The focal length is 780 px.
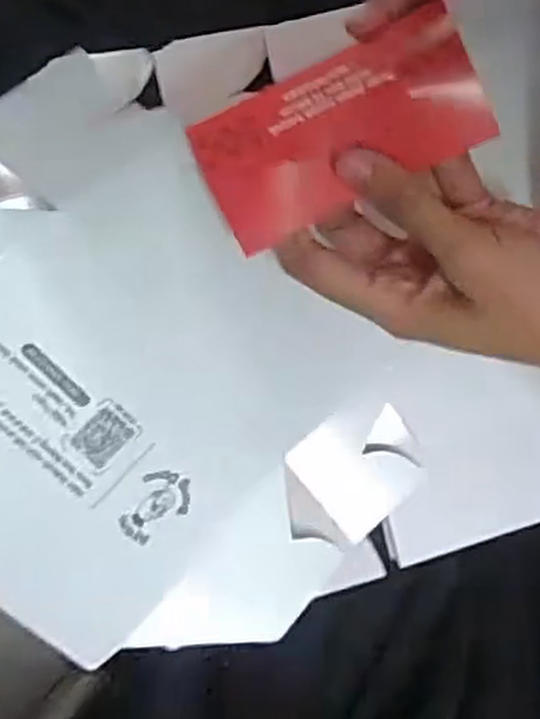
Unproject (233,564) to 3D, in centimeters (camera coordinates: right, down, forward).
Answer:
(-1.7, 9.3, 39.7)

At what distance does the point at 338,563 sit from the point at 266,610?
4.0cm

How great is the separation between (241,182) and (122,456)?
0.137m

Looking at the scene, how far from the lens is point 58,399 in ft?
1.088

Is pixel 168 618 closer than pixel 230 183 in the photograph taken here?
No

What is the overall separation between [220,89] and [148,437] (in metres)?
0.174

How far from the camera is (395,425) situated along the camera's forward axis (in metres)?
0.406

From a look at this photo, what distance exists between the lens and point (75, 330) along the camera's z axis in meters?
0.323

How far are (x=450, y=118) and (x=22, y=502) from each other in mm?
230

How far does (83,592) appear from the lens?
370 mm

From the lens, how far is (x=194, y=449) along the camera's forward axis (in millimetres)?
376

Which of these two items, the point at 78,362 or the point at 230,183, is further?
the point at 78,362

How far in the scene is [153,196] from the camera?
315mm

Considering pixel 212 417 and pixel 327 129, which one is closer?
pixel 327 129

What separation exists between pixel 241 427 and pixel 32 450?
0.098 metres

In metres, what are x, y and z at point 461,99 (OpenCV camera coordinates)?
(0.070, -0.095, 0.270)

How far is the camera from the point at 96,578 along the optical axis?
0.371 metres

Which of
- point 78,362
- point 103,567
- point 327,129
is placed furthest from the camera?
point 103,567

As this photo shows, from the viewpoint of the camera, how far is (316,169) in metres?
0.284

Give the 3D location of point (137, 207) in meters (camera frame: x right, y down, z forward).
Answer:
(-0.054, -0.062, 0.313)

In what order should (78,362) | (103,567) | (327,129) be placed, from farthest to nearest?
(103,567) → (78,362) → (327,129)

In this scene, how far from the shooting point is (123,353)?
340 mm

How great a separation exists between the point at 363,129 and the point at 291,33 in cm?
12.7
